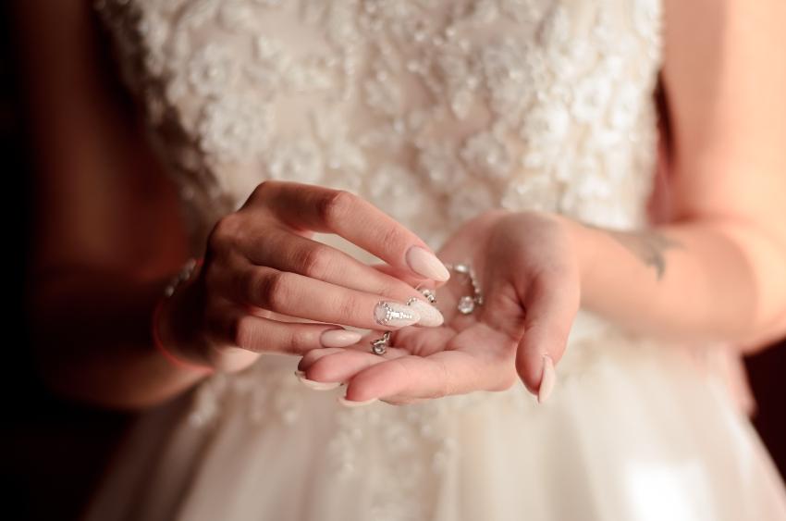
Input: what depth is the jewelry at 476,294 at
Roughly is fine. Reply in plain English.
Output: The jewelry at 476,294 sits 0.59 m from the camera.
Input: Let me know the depth of pixel 52,104. Roughly is fine. Reply in plain English.
Output: The depth at pixel 52,104 is 0.84 m.
Input: what is distance of pixel 352,280 to the camera
Roughly is fine. Reply in plain English.
Output: Pixel 352,280 appears at a camera distance of 0.54 m.
Input: Can you tell how far pixel 399,52 is from the camera? Roughly is fine. Reply in plain English.
Output: The camera sees pixel 399,52 at a depth of 0.71 m.
Input: Could you estimate how far pixel 40,152 is from the camera? Roughly is fine. Reply in plain English.
Output: The camera sees pixel 40,152 at a depth of 0.85 m.
Input: Pixel 352,280 is how far from the jewelry at 476,294? Roughly is fine. Reply in plain English.
Output: The estimated distance from pixel 352,280 to the jewelry at 476,294 is 0.08 m.
